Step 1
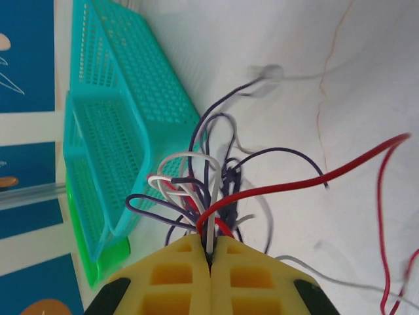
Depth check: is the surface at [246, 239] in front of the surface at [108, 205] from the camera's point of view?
Yes

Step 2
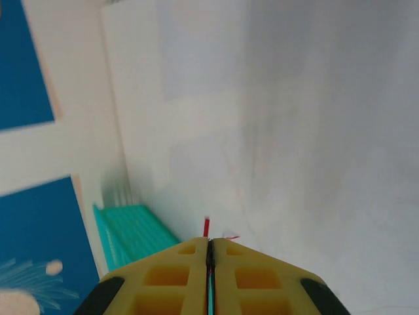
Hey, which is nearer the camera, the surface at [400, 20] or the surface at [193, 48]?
The surface at [400, 20]

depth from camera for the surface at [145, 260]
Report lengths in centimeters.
About 7.2 cm

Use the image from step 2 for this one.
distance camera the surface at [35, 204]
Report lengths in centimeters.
About 54.5 cm

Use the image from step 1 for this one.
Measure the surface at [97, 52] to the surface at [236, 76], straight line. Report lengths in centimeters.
About 33.8 cm

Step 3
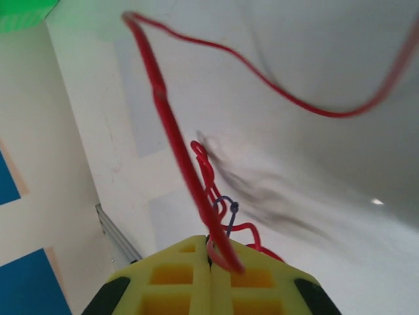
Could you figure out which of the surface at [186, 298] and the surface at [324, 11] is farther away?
The surface at [324, 11]

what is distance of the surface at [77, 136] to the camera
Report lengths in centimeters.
About 52.7 cm

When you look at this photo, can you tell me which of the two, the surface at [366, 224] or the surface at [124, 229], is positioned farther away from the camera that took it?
The surface at [124, 229]

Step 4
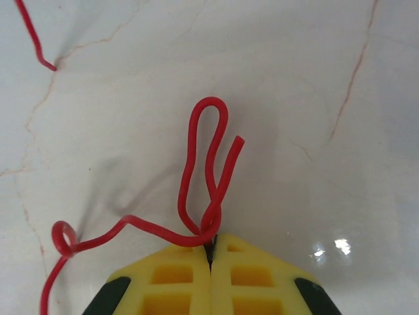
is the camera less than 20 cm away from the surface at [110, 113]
Yes

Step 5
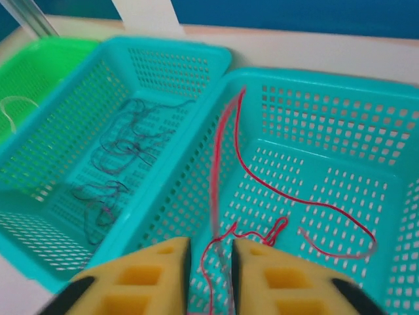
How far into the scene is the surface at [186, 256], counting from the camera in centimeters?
About 7.5 cm

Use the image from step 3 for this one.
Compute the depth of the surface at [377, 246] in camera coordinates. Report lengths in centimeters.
About 9.4 cm

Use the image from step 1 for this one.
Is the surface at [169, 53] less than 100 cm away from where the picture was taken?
Yes

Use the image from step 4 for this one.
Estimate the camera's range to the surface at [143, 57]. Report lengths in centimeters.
About 9.2 cm

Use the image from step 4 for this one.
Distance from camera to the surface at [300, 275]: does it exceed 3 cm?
Yes

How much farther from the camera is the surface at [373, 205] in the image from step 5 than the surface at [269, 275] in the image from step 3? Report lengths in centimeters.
22.5 cm

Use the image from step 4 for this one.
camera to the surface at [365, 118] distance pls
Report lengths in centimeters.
About 8.6 cm

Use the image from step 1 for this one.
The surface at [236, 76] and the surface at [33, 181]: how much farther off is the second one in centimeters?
About 55.7 cm

